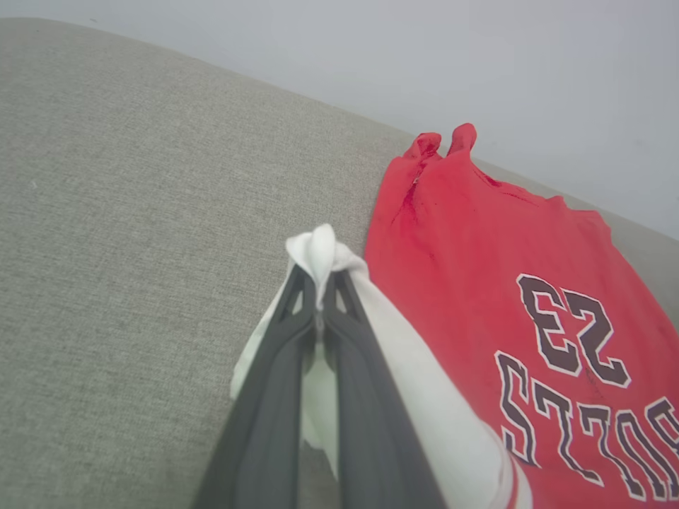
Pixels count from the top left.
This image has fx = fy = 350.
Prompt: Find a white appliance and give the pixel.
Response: I don't see the white appliance anywhere in the frame.

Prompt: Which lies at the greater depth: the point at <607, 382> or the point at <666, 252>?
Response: The point at <666, 252>

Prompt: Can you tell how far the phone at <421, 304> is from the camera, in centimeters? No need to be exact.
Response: The camera can't see the phone from here.

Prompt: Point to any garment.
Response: <517, 283>

